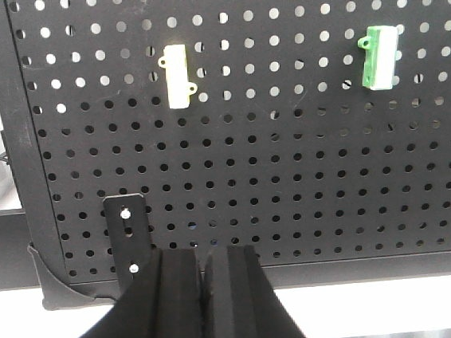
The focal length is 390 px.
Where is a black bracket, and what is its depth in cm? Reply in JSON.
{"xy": [127, 239], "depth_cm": 29.8}
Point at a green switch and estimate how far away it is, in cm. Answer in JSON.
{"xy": [378, 58], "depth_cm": 24.2}
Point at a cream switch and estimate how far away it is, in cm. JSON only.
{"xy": [177, 75], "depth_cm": 24.2}
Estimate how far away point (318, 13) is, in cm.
24.9
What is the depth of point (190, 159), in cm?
27.9
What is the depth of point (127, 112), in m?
0.266
